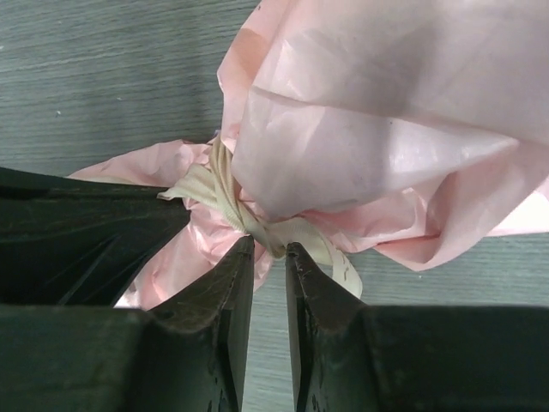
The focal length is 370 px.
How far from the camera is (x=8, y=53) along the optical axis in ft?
0.731

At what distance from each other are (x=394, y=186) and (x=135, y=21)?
6.60 inches

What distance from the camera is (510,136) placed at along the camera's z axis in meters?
0.089

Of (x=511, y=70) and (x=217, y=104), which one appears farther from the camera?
(x=217, y=104)

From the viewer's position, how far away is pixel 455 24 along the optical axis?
0.271ft

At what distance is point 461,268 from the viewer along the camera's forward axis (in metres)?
0.172

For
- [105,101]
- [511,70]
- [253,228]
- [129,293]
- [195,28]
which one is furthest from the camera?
[105,101]

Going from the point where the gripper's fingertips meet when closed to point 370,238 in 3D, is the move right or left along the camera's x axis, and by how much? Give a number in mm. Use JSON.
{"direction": "right", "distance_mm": 38}

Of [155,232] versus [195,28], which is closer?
[155,232]

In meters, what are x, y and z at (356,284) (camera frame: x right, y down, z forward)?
(0.040, 0.038, 0.179)

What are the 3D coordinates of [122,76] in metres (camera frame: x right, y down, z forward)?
(-0.084, -0.071, 0.204)

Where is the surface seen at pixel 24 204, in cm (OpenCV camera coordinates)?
(-7.7, 0.0, 11.3)

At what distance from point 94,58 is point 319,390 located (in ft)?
0.699

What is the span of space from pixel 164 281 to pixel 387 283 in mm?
108

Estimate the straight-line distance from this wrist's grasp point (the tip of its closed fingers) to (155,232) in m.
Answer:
0.049

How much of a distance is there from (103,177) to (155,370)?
0.590 feet

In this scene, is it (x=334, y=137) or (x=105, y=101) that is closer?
(x=334, y=137)

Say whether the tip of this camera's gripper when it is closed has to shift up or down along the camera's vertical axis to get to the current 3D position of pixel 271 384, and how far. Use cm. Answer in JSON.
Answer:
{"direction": "down", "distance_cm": 8.7}

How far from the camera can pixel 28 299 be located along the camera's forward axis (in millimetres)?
124

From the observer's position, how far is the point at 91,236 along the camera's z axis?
0.429 ft

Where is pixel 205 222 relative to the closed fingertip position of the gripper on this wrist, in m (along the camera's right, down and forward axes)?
(-0.028, -0.010, 0.013)

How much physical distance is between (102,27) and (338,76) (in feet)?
0.550

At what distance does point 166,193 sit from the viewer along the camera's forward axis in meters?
0.162

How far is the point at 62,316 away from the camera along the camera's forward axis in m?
0.034

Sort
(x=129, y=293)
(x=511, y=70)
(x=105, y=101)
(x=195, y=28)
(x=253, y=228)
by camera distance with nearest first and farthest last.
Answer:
(x=511, y=70) → (x=253, y=228) → (x=129, y=293) → (x=195, y=28) → (x=105, y=101)

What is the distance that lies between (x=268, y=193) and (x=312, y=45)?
4.7cm

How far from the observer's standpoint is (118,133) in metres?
0.211
